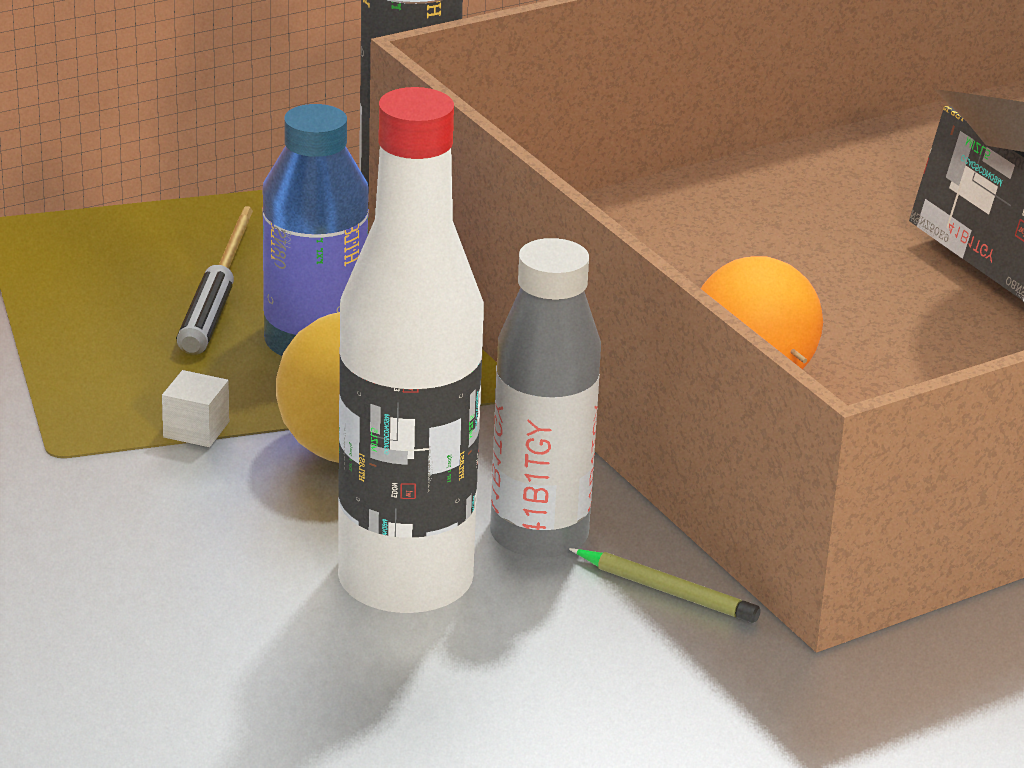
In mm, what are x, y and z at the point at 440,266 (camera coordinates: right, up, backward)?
(-29, 48, -1154)

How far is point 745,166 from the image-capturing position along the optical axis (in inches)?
62.52

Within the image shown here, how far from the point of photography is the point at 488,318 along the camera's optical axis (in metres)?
1.403

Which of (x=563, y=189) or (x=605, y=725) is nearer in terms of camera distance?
(x=605, y=725)

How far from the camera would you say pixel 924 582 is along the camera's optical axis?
4.042 feet

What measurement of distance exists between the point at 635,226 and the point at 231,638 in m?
0.413

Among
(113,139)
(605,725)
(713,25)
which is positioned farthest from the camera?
(113,139)

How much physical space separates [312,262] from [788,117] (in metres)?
0.361

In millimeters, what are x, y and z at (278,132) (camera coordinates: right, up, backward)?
(-157, 169, -1904)

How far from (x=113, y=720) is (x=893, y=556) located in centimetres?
33.7

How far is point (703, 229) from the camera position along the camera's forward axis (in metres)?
1.524

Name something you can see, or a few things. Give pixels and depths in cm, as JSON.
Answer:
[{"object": "screwdriver", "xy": [211, 295], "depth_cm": 141.9}]

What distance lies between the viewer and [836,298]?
57.76 inches

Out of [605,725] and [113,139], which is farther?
[113,139]

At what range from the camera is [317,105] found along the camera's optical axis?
1.368 meters

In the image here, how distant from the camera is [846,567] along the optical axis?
1199 mm

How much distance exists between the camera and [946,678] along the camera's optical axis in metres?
1.206

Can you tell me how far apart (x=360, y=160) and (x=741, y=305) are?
0.272m
